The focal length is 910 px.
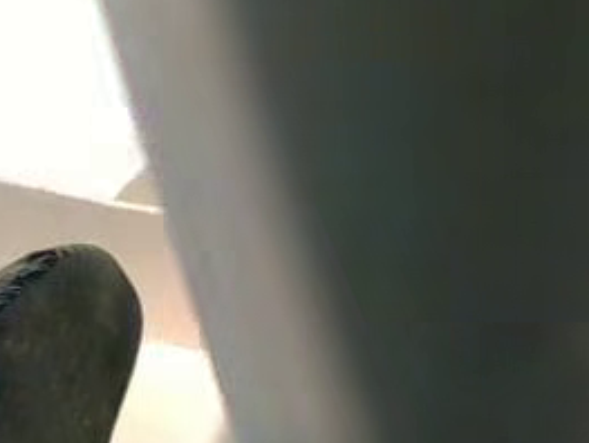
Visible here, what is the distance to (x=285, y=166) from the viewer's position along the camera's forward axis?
64 mm

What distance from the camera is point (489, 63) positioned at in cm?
5.2

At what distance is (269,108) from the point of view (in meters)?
0.063

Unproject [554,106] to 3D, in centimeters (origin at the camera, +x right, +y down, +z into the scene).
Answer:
(1.6, -0.7, 5.5)

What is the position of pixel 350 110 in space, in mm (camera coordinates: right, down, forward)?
(3, -7, 56)

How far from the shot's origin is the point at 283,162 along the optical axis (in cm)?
6.3

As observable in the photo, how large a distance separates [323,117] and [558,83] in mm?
15

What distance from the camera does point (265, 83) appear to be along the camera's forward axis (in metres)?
0.062

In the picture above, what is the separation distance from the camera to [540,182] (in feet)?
0.192

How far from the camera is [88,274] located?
85 millimetres

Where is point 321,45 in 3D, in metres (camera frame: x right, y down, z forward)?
(0.002, -0.011, 0.057)

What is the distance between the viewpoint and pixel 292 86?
0.197 ft

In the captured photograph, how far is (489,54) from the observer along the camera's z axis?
0.170ft
